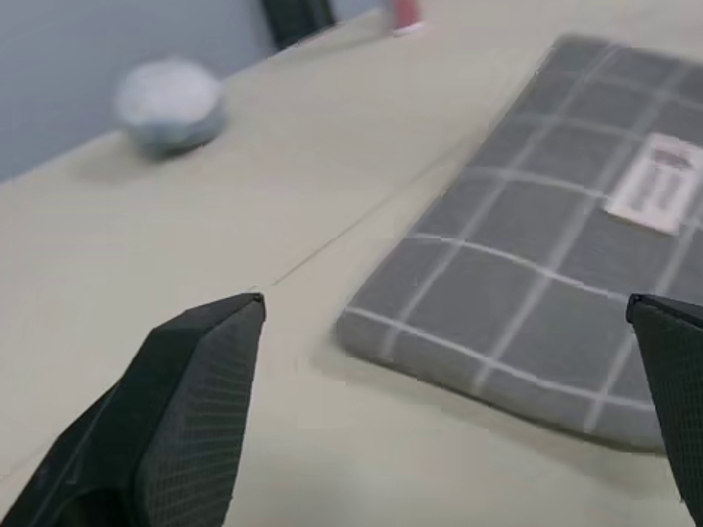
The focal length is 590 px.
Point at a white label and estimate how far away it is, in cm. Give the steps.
Position in the image: (656, 191)
Opposite edges: (631, 168), (691, 199)
Size in the image = √((691 - 631)² + (199 - 168)²) = 68 px
Physical size ≈ 2.5 cm
Depth = focal length · physical size / size in the image = 590 · 2.5 / 68 = 21.7 cm
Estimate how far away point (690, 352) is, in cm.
8.3
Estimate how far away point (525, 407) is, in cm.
16.8
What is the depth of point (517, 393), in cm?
17.2
